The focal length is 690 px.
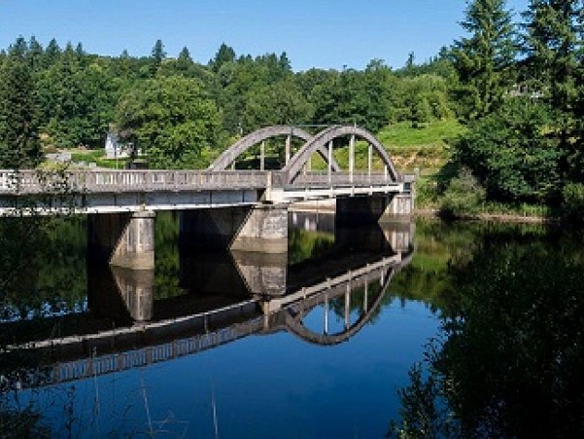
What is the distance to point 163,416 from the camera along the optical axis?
16053 millimetres

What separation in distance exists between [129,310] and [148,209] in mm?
7150

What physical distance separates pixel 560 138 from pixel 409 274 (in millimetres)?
28559

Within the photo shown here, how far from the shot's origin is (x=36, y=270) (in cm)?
1246

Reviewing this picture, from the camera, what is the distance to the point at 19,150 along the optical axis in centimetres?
6729

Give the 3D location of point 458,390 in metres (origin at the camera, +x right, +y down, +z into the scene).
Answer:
(3.19, 3.29, 13.36)

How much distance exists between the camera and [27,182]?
26.9 metres

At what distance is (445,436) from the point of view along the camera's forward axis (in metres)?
13.3

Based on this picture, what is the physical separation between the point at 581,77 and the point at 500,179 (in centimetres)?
1014

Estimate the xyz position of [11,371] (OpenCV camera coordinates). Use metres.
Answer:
(-4.97, 2.68, 11.93)

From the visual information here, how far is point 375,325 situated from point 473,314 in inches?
497

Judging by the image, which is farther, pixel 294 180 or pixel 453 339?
pixel 294 180

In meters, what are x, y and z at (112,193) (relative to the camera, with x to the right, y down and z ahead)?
(-7.98, -1.17, 30.16)

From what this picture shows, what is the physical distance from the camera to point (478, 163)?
62.1 m

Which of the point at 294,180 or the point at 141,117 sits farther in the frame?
the point at 141,117

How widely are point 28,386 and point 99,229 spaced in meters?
22.9

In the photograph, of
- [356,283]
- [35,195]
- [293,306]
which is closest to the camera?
[35,195]

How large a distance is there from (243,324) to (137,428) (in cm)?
1035

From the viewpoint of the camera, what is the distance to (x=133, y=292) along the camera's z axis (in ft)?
94.8

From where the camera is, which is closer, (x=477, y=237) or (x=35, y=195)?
(x=35, y=195)

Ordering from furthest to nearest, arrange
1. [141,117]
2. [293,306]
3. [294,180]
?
[141,117] → [294,180] → [293,306]

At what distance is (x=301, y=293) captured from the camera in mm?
31285

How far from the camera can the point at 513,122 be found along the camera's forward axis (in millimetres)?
58991
